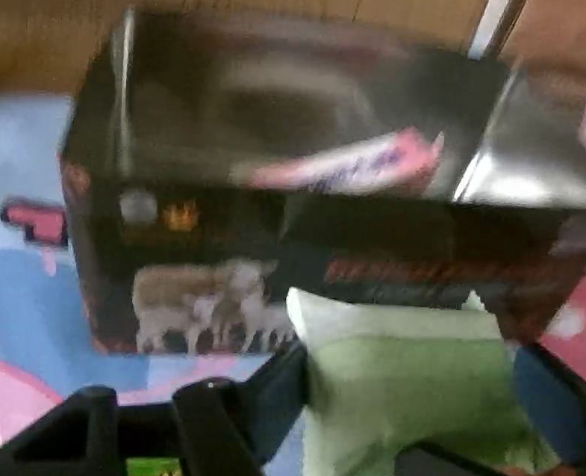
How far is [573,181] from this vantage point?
208 mm

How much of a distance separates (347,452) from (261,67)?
0.581 ft

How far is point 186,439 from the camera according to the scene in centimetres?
8.2

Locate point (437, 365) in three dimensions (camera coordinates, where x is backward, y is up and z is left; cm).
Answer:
(-14.7, -3.5, -3.9)

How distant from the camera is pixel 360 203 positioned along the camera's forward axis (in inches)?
6.45

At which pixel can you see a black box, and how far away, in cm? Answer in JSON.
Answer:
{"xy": [289, 236], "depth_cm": 16.9}

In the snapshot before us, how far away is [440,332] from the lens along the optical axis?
15.5 cm

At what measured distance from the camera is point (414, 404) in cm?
14.1

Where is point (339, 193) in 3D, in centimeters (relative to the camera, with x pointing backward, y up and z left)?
(-16.0, 1.3, -1.3)

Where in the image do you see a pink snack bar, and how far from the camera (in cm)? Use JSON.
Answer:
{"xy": [341, 165], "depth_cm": 22.7}

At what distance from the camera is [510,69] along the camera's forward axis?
26.8 cm

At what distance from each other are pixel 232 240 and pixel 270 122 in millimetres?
85

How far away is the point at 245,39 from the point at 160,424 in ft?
0.639

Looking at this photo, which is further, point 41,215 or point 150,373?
point 41,215

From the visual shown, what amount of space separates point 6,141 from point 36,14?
9.3cm

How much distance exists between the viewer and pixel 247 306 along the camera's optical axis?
0.188m

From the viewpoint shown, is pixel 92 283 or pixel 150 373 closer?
pixel 92 283

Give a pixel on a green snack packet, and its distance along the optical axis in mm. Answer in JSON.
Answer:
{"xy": [408, 385], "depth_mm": 142}

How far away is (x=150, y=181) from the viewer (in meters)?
0.149

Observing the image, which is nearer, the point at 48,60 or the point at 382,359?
the point at 382,359
